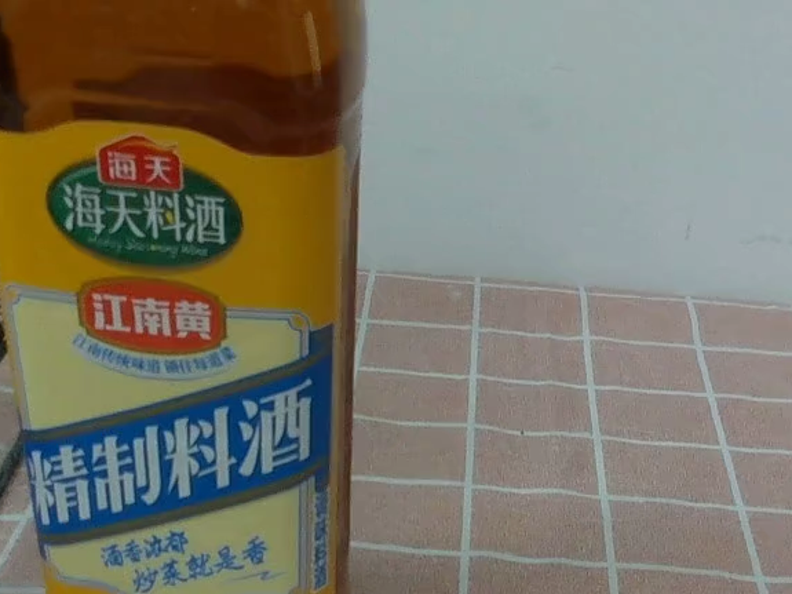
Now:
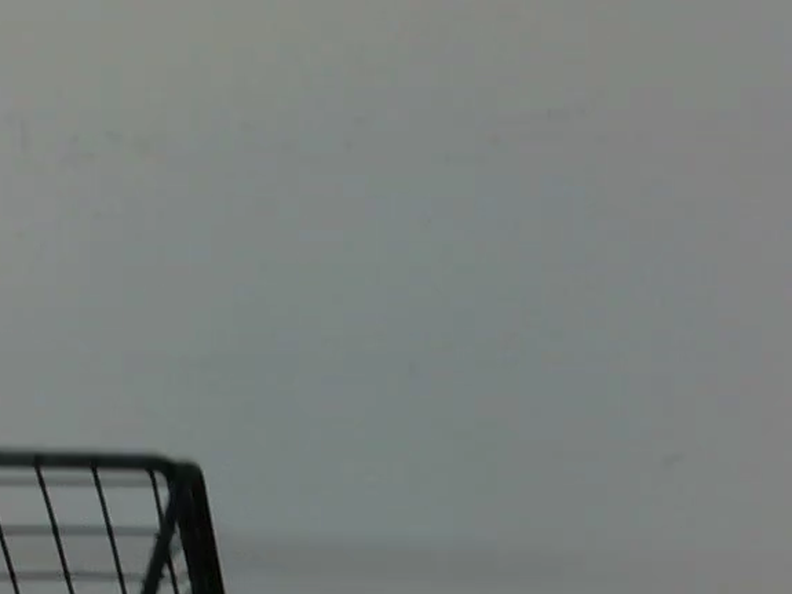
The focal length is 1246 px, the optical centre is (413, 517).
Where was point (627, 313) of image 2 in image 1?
out of view
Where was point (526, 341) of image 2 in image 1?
out of view
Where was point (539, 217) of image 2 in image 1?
out of view
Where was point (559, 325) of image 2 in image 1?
out of view
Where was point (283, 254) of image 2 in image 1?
out of view
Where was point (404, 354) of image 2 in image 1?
out of view
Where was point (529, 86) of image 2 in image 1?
out of view
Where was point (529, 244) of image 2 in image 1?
out of view
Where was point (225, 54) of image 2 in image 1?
out of view
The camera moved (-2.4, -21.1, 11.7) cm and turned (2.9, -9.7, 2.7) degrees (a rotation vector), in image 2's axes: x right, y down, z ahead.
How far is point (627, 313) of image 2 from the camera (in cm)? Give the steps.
In image 1: out of view, so can't triangulate
Depth ≈ 37.7 cm
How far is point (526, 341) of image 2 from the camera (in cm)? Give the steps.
In image 1: out of view, so can't triangulate
Depth ≈ 38.9 cm
